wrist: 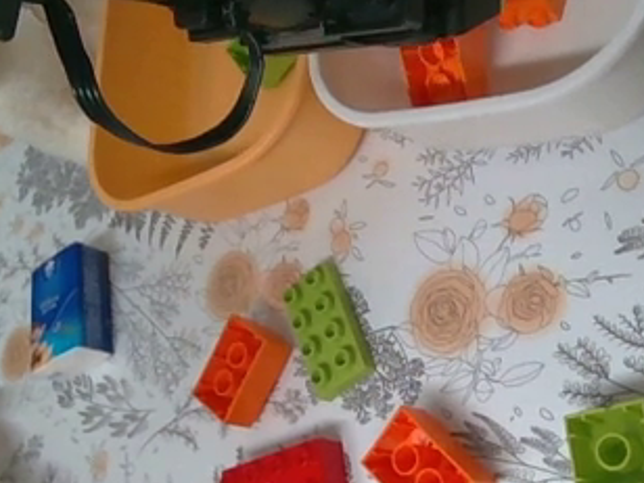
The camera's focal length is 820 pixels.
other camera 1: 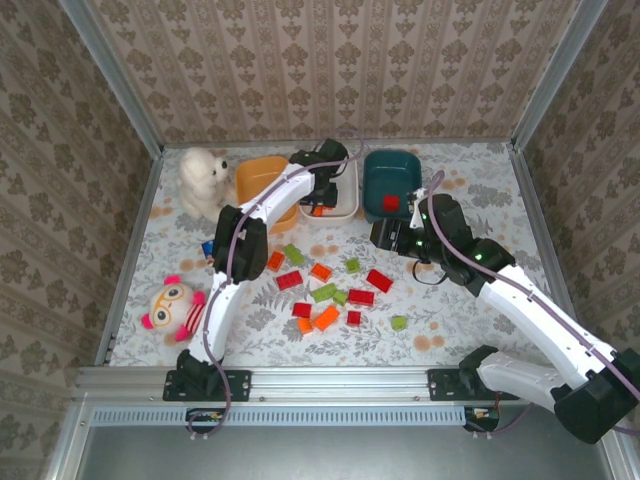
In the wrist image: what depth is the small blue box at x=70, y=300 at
504 millimetres.
